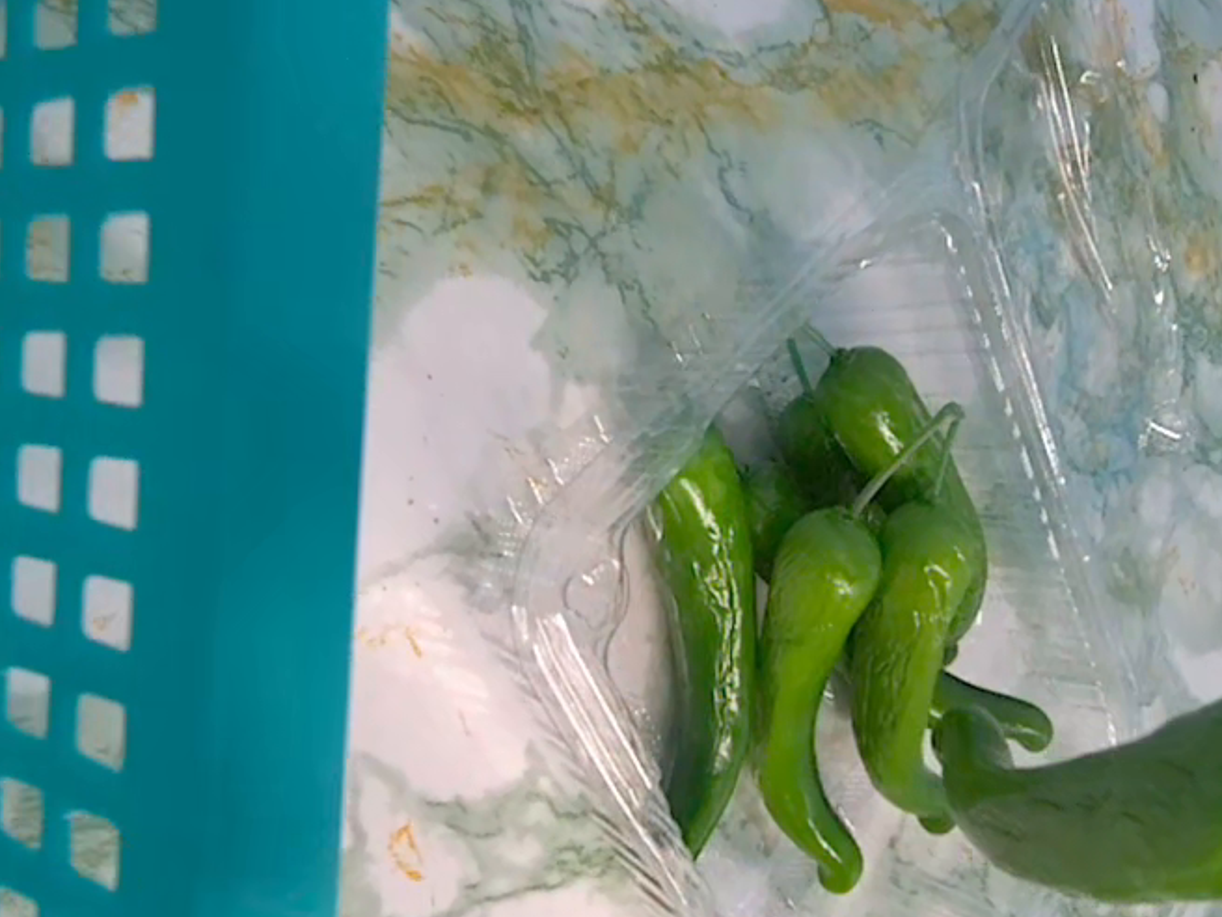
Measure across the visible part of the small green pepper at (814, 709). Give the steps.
True span ≈ 8.1 cm
Edges: (805, 850), (828, 508)
Span in pixels = √((828 − 805)² + (850 − 508)²) = 343 px
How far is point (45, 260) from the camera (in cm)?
12.8
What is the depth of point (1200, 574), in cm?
46.9
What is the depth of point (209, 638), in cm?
11.2
